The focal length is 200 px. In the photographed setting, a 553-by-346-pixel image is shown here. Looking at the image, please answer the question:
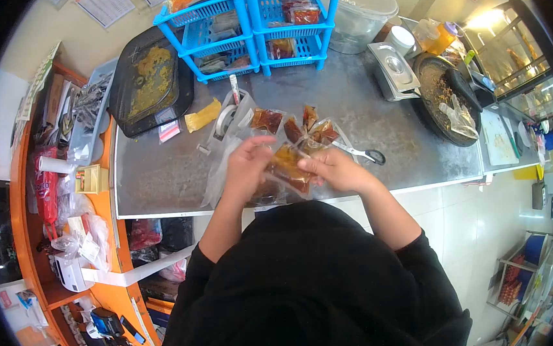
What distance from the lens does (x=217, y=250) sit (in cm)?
32.5

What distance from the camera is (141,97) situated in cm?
60.4

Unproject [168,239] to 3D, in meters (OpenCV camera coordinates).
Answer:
(-0.841, 0.506, 1.317)

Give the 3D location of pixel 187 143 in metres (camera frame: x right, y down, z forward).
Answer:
(-0.280, -0.096, 0.580)

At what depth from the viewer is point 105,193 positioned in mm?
597

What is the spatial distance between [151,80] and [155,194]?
0.46 m

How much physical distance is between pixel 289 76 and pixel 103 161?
0.82m

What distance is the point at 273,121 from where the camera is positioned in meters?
0.56

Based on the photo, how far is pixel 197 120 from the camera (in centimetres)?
58.1

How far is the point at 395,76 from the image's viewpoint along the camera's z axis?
471 millimetres

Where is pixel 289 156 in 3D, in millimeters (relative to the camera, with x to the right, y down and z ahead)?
(22, -28, 326)

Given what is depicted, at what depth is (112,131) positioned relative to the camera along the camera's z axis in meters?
0.65

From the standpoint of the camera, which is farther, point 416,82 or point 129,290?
point 129,290

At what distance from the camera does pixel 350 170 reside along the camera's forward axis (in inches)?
12.12

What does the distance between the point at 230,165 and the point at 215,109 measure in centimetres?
33.1

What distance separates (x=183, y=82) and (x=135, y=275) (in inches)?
32.10

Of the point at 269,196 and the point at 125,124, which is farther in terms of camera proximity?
the point at 125,124

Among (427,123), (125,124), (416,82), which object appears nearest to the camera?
(416,82)

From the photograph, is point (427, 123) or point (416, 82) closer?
point (416, 82)

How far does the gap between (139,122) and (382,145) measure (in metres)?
0.84

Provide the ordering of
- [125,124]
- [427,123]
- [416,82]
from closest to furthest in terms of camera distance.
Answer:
[416,82] → [427,123] → [125,124]

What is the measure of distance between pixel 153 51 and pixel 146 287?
1.44 metres

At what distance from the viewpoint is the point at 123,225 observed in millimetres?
649
